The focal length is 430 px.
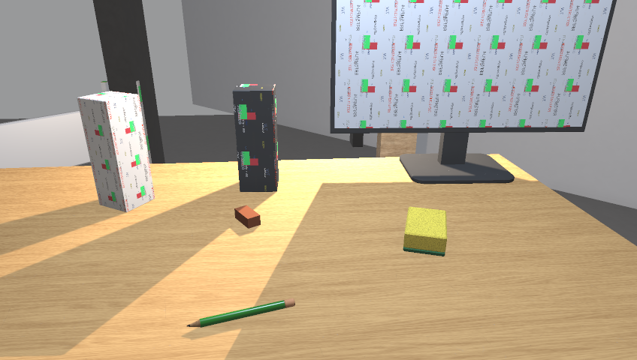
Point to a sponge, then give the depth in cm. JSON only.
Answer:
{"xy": [426, 231], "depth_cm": 63.5}

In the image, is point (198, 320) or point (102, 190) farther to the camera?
point (102, 190)

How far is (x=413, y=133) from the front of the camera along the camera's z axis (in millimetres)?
2810

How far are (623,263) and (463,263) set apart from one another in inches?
9.08

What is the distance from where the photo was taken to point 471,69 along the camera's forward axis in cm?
87.8

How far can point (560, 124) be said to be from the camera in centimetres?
93.0

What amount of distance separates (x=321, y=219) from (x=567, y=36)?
0.62 metres

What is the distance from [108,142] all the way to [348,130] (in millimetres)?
466

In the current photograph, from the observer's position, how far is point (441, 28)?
84.6 centimetres

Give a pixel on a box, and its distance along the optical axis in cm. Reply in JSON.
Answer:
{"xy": [117, 149], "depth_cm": 72.0}

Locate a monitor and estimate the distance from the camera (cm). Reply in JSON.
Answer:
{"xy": [464, 73], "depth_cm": 88.1}

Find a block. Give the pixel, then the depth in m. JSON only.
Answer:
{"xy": [247, 217], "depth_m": 0.707}

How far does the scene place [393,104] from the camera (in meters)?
0.90

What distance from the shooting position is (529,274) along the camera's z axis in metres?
0.59

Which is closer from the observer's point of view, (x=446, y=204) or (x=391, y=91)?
(x=446, y=204)

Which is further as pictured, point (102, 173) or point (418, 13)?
point (418, 13)

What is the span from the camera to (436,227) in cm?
64.6

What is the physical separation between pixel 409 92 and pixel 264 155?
13.01 inches

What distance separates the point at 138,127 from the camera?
75.2 cm

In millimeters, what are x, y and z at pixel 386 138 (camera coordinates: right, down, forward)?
(446, -274, 2804)

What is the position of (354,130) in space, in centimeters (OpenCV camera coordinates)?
(7.7, -10.8, 92.0)
